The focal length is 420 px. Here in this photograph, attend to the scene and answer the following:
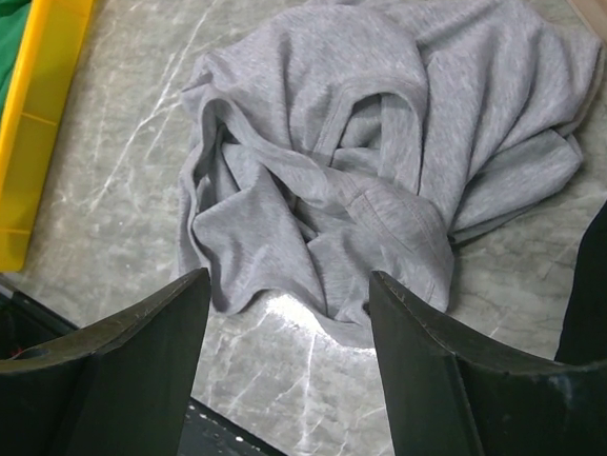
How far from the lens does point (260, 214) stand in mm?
313

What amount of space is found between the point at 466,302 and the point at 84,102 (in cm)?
43.6

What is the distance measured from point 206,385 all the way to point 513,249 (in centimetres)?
26.6

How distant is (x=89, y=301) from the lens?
42.1cm

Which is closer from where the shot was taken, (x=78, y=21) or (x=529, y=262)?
(x=529, y=262)

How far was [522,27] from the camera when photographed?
0.763 ft

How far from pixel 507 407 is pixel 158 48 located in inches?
17.76

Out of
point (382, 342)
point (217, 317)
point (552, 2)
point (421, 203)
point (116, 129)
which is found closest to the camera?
point (382, 342)

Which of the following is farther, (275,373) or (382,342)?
(275,373)

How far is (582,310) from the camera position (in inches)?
9.63

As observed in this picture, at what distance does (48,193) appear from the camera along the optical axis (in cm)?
46.4

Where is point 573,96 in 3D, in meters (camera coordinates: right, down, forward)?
(0.148, -0.072, 0.224)

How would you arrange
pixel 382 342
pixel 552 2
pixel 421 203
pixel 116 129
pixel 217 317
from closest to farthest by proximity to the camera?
pixel 382 342, pixel 421 203, pixel 552 2, pixel 217 317, pixel 116 129

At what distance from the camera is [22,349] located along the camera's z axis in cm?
44.6

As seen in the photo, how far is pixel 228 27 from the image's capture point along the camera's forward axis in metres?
0.38

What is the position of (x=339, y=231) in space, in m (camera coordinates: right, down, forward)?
(0.025, 0.002, 0.294)

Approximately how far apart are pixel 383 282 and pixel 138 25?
16.90 inches

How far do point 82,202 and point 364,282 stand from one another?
322 millimetres

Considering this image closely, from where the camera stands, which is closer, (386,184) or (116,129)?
(386,184)

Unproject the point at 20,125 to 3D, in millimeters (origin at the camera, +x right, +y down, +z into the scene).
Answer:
(-291, -105, 419)

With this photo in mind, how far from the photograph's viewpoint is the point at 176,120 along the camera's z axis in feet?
1.30

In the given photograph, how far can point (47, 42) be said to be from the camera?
1.386 feet

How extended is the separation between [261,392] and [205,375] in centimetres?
5.6
